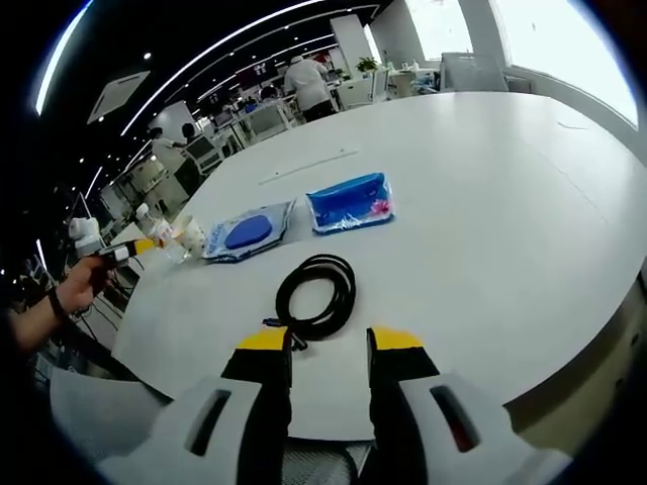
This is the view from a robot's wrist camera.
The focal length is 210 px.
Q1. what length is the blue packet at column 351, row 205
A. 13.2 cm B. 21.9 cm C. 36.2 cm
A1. A

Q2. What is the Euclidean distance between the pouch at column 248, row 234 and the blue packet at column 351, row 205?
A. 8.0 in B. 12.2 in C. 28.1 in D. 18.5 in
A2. A

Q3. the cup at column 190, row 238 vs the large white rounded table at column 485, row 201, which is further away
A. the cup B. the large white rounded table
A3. A

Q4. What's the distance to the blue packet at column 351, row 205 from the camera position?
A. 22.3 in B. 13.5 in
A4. B

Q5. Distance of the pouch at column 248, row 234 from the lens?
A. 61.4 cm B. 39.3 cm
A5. B

